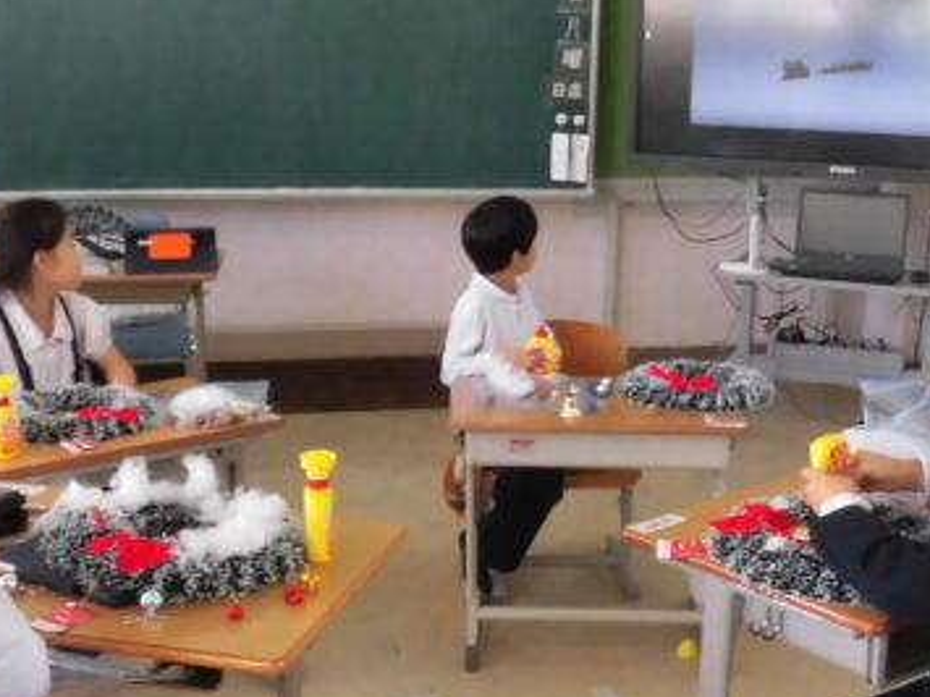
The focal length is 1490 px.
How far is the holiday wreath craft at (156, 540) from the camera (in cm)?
195.4
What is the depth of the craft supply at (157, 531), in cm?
195.4
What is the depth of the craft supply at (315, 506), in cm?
204.9
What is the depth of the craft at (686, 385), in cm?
338.8
